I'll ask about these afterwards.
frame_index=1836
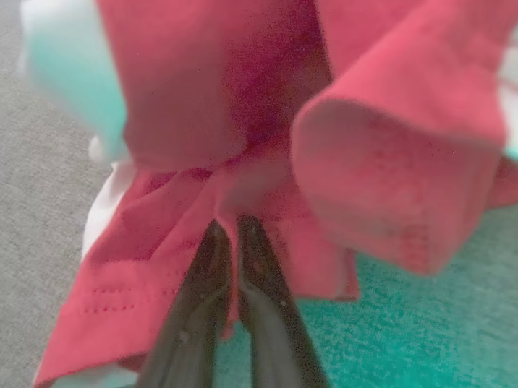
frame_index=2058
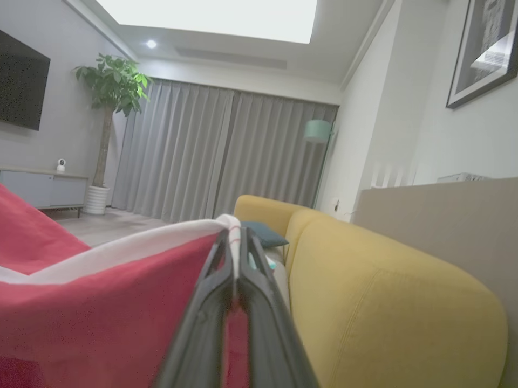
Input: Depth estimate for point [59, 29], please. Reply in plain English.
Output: The distance from the camera to point [59, 29] is 258.7 centimeters.
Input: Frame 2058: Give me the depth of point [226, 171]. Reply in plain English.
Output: From where the picture was taken, point [226, 171] is about 388.8 centimeters away.
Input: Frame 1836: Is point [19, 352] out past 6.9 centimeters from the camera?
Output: Yes
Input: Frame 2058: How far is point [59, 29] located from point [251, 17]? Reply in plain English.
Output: As the crow flies, point [59, 29] to point [251, 17] is 193.9 centimeters.
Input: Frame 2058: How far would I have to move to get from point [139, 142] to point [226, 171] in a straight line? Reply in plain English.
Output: A string stretched from point [139, 142] to point [226, 171] would measure 141.6 centimeters.
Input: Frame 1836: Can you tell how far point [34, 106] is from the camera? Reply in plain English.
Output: Point [34, 106] has a depth from the camera of 17.5 centimeters.
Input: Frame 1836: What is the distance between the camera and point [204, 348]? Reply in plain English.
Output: Point [204, 348] lies at roughly 6.5 centimeters from the camera.
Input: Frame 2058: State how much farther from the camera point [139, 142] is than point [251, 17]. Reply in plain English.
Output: The range offset of point [139, 142] beyond point [251, 17] is 128.1 centimeters.
